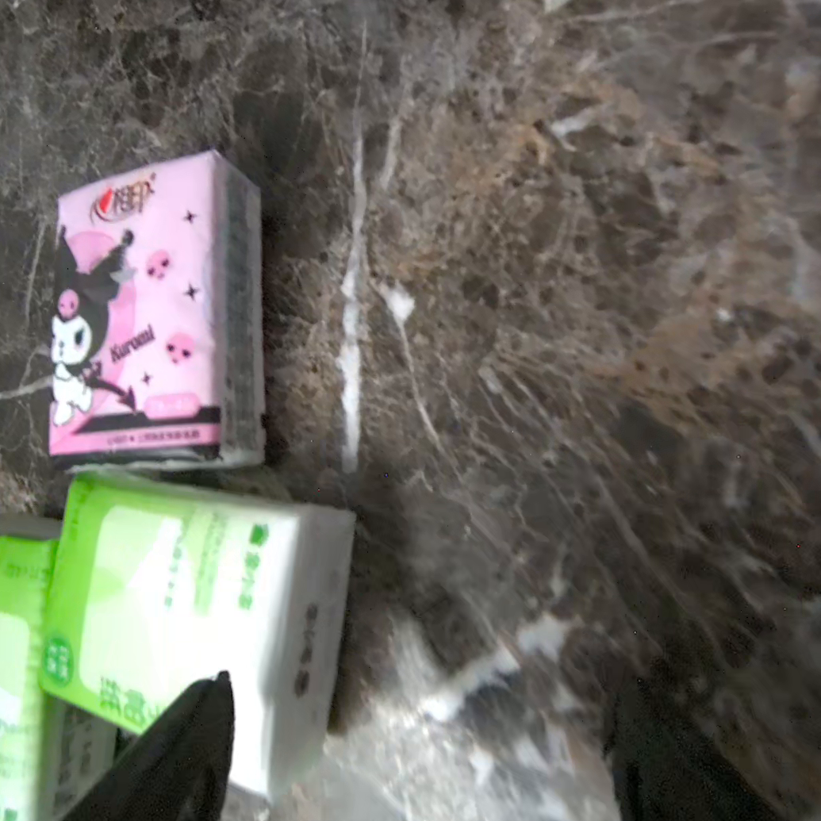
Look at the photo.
### What is the two-direction offset between the gripper axis and the pale pink packet @ (159, 232)? Report lengths in centimeters.
left by 6.4, then up by 6.3

### from the fingertips, is the green packet @ (201, 582) under 3 cm away
Nope

### What distance is the pale pink packet @ (159, 232) from the camera at? Report lengths in centimeters. Digits only.
13.2

